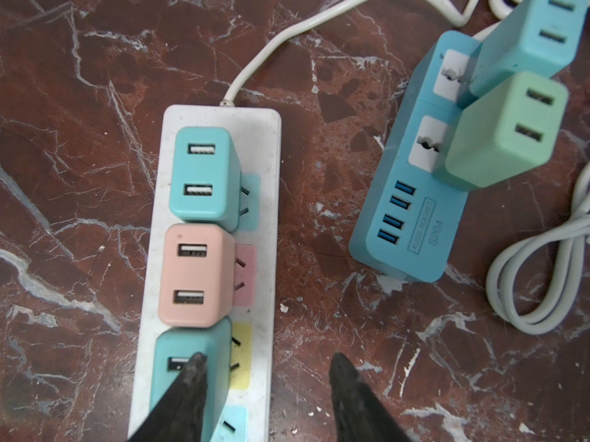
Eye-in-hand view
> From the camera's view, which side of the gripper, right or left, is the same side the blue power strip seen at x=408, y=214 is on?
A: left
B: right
B
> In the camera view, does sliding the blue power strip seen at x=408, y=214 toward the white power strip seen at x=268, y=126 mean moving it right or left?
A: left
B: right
A
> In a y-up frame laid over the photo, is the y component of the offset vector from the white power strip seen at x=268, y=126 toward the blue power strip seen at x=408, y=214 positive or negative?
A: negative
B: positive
A
